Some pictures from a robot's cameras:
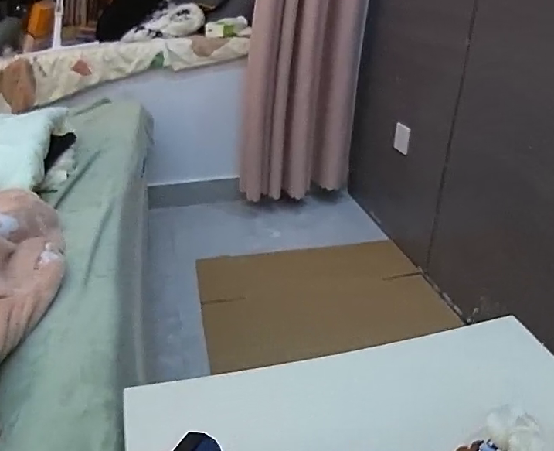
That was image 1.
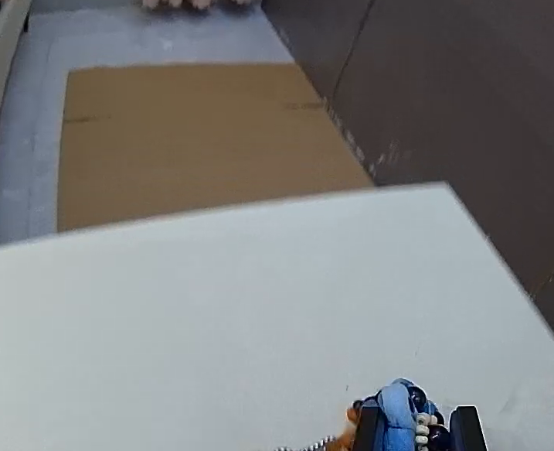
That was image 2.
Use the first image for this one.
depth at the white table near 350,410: 39.2 centimetres.
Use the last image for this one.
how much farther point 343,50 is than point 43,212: 30.1 centimetres.
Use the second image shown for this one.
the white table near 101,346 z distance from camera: 21.9 centimetres.
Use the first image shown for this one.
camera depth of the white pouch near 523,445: 28.3 centimetres.
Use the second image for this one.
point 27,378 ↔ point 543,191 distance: 69.4 centimetres.
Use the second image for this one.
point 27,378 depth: 19.9 centimetres.
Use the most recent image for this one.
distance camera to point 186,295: 24.9 centimetres.
